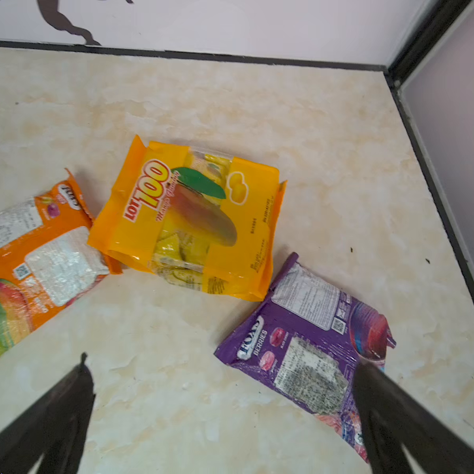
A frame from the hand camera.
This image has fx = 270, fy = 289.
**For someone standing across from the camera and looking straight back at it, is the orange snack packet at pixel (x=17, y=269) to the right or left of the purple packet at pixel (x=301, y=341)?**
right

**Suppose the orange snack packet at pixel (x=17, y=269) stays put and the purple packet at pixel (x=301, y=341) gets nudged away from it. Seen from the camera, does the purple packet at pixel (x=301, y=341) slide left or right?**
right

